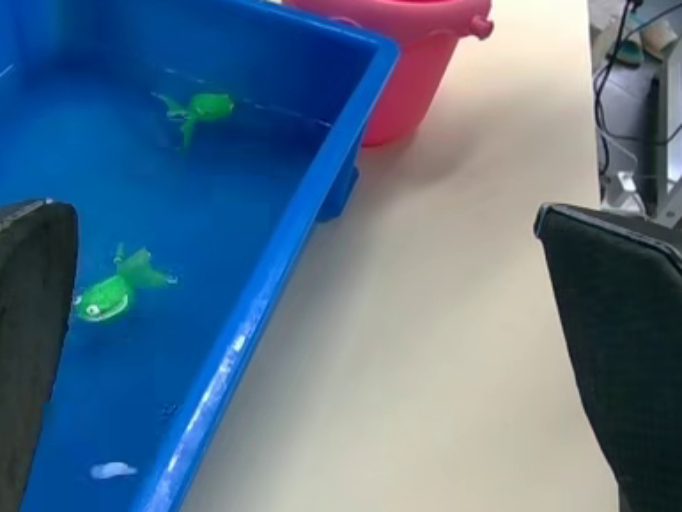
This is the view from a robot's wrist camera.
pixel (178, 123)/pixel (449, 160) farther from lens = pixel (449, 160)
additional distance pixel (659, 80) beyond pixel (420, 85) (metres) = 1.394
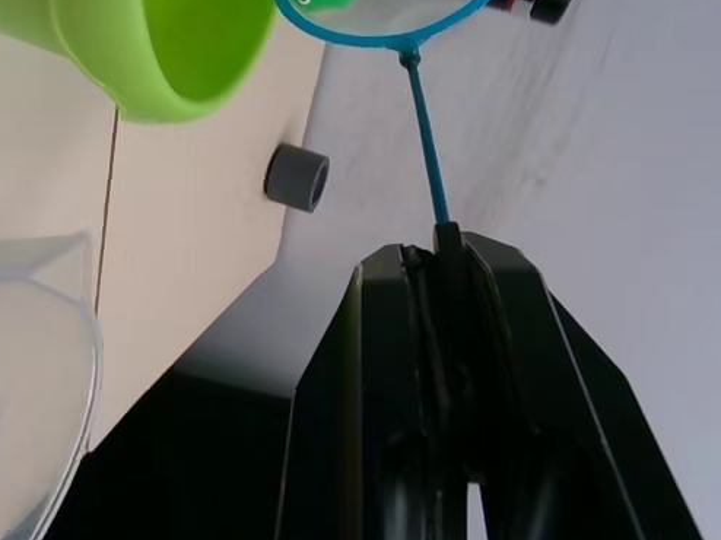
pixel (510, 132)/pixel (472, 243) farther from lens = pixel (510, 132)
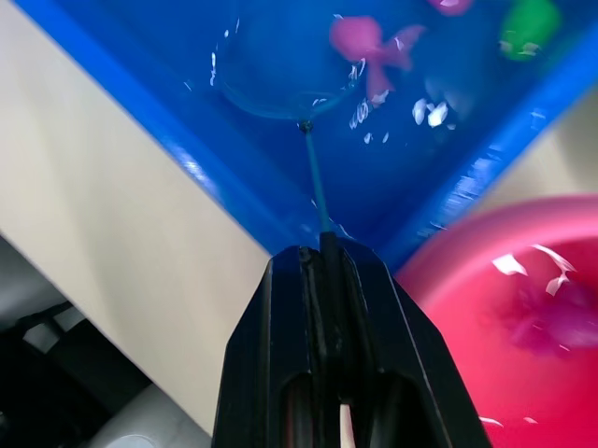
pixel (438, 276)/pixel (235, 26) farther from lens = pixel (235, 26)
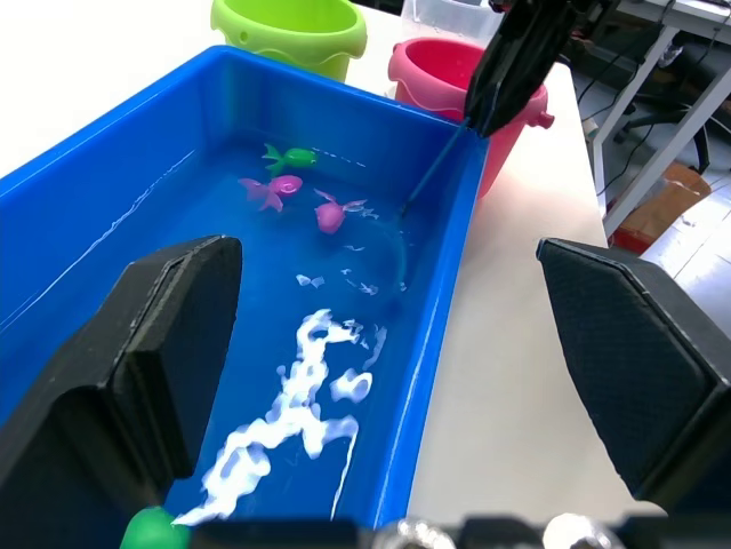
pixel (671, 378)/pixel (321, 370) farther from lens = pixel (321, 370)
